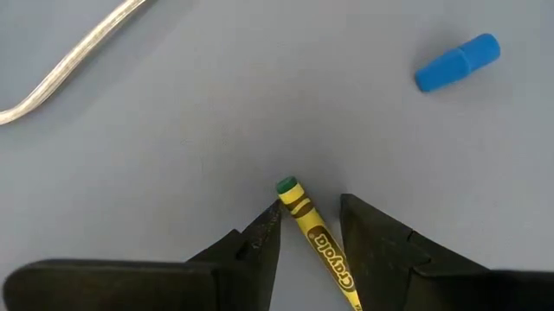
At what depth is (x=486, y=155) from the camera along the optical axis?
9.7 cm

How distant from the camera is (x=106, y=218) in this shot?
99mm

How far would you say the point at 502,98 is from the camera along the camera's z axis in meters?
0.095

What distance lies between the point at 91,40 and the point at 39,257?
0.080 meters

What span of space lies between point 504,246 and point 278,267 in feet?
0.273

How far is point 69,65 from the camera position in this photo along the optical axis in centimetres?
9.1

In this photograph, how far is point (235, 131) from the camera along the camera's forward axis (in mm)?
95

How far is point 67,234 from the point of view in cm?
9.9

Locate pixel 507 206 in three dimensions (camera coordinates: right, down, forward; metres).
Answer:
(0.082, 0.017, 0.100)

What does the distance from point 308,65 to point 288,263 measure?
0.229ft

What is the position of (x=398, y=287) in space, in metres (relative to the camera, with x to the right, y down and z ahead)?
(0.027, 0.030, 0.064)

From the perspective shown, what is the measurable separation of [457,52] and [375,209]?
5.7cm

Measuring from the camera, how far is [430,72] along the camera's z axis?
9.2 centimetres

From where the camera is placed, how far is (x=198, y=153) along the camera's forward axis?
96 mm

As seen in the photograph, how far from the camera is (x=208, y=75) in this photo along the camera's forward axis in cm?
9.3

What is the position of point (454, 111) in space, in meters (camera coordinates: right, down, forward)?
(0.060, -0.016, 0.095)

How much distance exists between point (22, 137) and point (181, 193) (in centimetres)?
5.7
